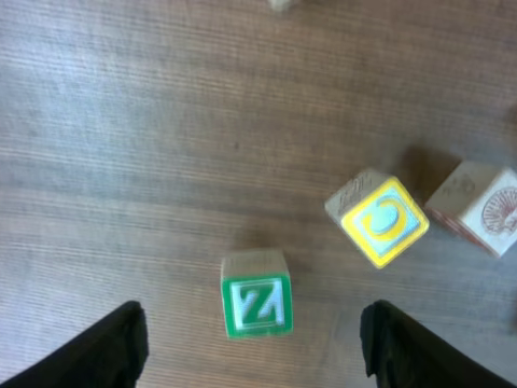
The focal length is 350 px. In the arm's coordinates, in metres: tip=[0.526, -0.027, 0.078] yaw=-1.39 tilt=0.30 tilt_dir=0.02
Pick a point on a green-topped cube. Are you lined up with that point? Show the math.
Green-topped cube: pixel (255, 279)
Spot straight below the gripper: (250, 234)
Gap right in the image ≈ 0.002 m
Gap up in the image ≈ -0.011 m
Image right, in the arm's axes = (cos(yaw), sin(yaw)) = (cos(-1.39), sin(-1.39)) = (0.180, -0.984)
Image up, in the arm's axes = (-sin(yaw), cos(yaw)) = (0.984, 0.180)
Move = gap right × image right + gap up × image up = 0.002 × (0.180, -0.984) + (-0.011) × (0.984, 0.180) = (-0.010, -0.004) m
New position = tip + move = (0.526, -0.027) + (-0.010, -0.004) = (0.516, -0.031) m
Length of the move = √((-0.010)² + (-0.004)²) = 0.011 m
Lined up (within 0.02 m)? 0.011 < 0.02, so yes
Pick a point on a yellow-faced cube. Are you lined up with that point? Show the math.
Yellow-faced cube: pixel (378, 215)
Spot straight below the gripper: (250, 234)
Gap right in the image ≈ 0.054 m
Gap up in the image ≈ 0.018 m
Image right, in the arm's axes = (cos(yaw), sin(yaw)) = (cos(-1.39), sin(-1.39)) = (0.180, -0.984)
Image up, in the arm's axes = (-sin(yaw), cos(yaw)) = (0.984, 0.180)
Move = gap right × image right + gap up × image up = 0.054 × (0.180, -0.984) + 0.018 × (0.984, 0.180) = (0.027, -0.050) m
New position = tip + move = (0.526, -0.027) + (0.027, -0.050) = (0.553, -0.077) m
Length of the move = √(0.027² + (-0.050)²) = 0.057 m
Lined up (within 0.02 m)? 0.057 ≥ 0.02, so no
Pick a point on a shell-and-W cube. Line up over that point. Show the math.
Shell-and-W cube: pixel (486, 204)
Spot straight below the gripper: (250, 234)
Gap right in the image ≈ 0.102 m
Gap up in the image ≈ 0.022 m
Image right, in the arm's axes = (cos(yaw), sin(yaw)) = (cos(-1.39), sin(-1.39)) = (0.180, -0.984)
Image up, in the arm's axes = (-sin(yaw), cos(yaw)) = (0.984, 0.180)
Move = gap right × image right + gap up × image up = 0.102 × (0.180, -0.984) + 0.022 × (0.984, 0.180) = (0.040, -0.096) m
New position = tip + move = (0.526, -0.027) + (0.040, -0.096) = (0.566, -0.123) m
Length of the move = √(0.040² + (-0.096)²) = 0.104 m
Lined up before moving (within 0.02 m)? 0.104 ≥ 0.02, so no
